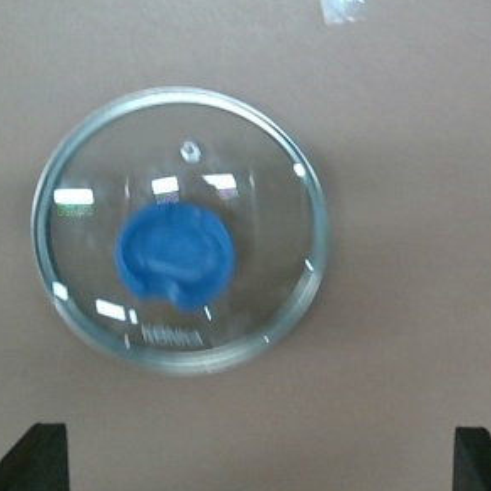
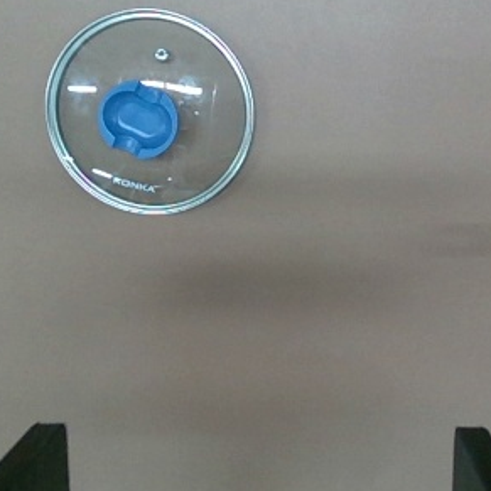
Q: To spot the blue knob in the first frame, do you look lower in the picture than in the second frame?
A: yes
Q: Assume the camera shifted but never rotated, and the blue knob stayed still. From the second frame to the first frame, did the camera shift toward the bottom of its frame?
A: no
